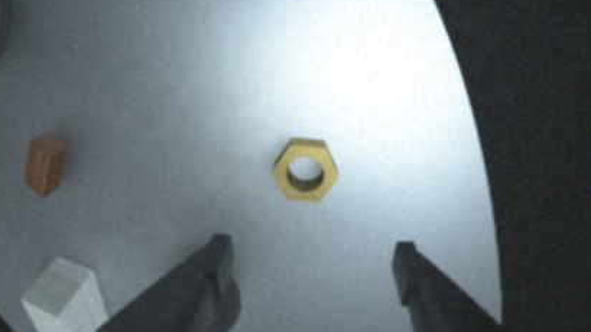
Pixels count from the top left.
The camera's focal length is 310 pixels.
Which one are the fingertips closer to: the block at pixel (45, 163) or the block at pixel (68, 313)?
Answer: The block at pixel (45, 163)
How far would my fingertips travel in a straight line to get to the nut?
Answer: 89 millimeters
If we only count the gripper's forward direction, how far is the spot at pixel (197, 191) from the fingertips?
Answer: 96 millimeters
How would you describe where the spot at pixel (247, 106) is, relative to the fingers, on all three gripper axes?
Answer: 47 millimeters left, 41 millimeters up and 100 millimeters forward
